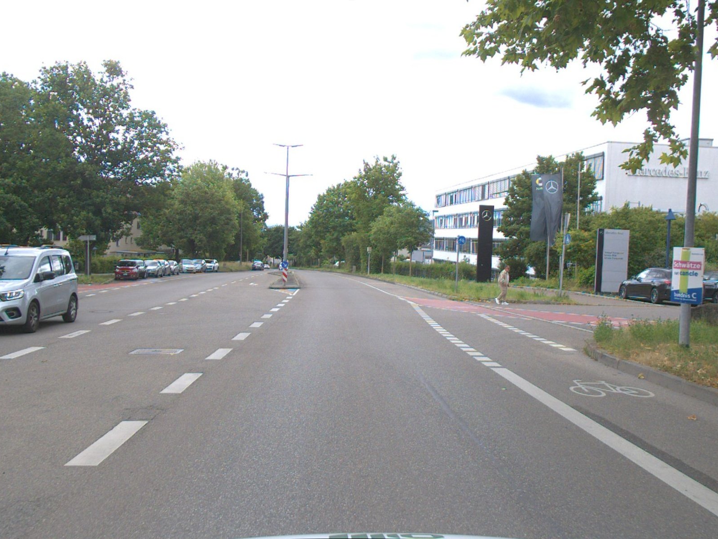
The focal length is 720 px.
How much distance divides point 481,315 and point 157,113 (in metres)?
43.7

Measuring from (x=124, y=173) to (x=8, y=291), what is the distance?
146 ft

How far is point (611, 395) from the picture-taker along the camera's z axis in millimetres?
8567

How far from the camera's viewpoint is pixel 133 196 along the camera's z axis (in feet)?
185

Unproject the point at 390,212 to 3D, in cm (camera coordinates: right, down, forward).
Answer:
(286, -498, 6696)

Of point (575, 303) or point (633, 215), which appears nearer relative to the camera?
point (575, 303)

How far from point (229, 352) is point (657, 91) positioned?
7598 mm

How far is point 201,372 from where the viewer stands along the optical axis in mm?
9879

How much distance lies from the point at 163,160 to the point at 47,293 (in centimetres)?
4139

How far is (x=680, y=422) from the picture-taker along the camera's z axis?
23.7ft

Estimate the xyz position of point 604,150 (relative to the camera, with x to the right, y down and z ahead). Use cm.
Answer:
(2145, -989, 6362)

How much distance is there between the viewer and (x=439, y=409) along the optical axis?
302 inches

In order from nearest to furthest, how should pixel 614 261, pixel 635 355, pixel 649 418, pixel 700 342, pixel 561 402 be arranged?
pixel 649 418
pixel 561 402
pixel 635 355
pixel 700 342
pixel 614 261

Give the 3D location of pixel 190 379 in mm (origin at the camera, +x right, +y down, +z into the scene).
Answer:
(-2175, 1350, 9300)

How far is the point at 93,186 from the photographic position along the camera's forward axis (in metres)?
53.9

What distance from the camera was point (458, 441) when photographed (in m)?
6.38

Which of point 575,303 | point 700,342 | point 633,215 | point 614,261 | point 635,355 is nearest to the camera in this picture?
point 635,355

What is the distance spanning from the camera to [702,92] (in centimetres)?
1134

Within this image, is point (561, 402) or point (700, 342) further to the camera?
point (700, 342)

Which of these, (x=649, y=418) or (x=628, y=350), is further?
(x=628, y=350)

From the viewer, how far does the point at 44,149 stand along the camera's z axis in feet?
180

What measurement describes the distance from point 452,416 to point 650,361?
4.56 metres

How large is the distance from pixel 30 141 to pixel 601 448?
5591 centimetres
